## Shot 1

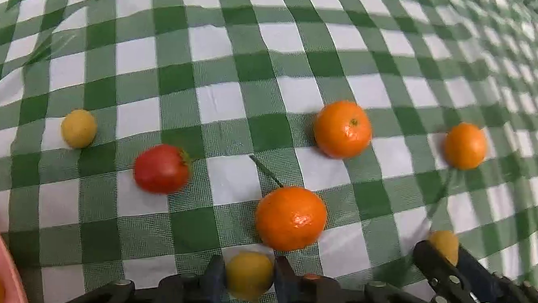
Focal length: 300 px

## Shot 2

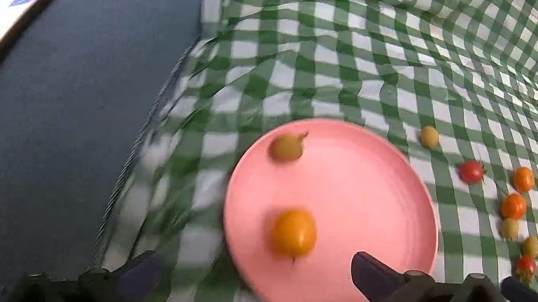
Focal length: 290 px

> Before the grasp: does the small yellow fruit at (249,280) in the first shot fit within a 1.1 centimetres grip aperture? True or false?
False.
